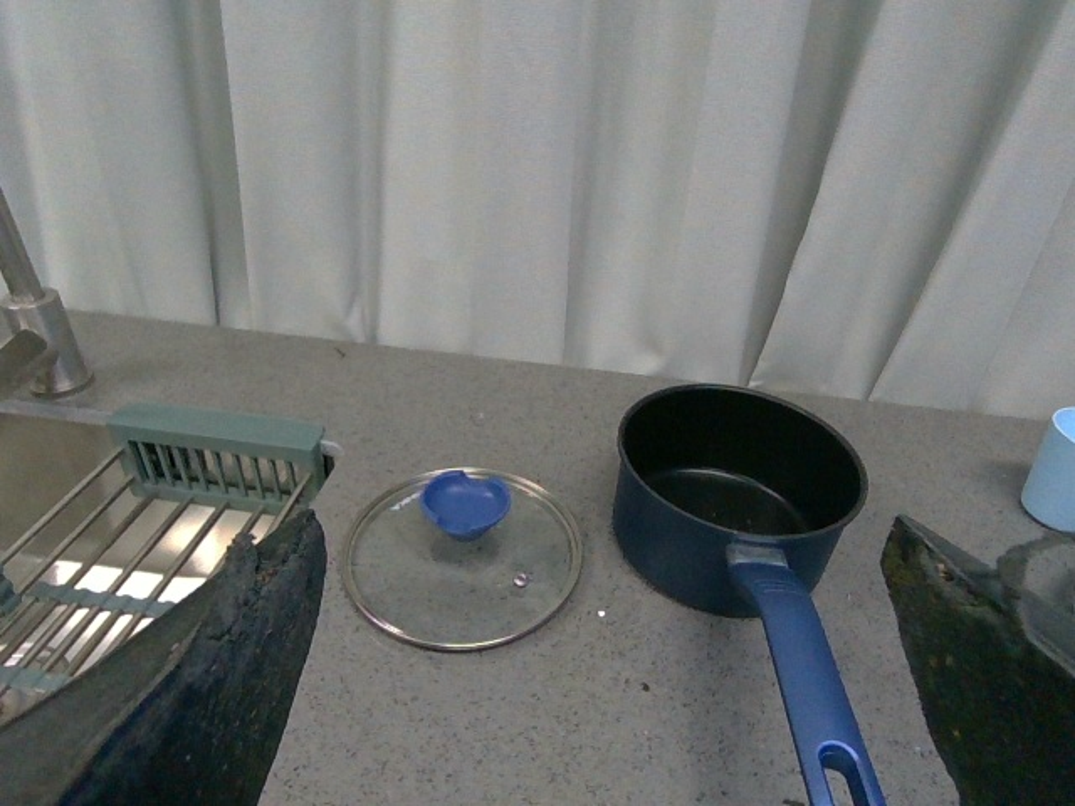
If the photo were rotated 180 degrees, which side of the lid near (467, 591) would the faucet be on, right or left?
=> Right.
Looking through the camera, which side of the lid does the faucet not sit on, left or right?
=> Right.
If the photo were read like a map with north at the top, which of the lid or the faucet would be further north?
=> The faucet.
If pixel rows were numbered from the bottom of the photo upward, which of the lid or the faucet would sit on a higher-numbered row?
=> The faucet.
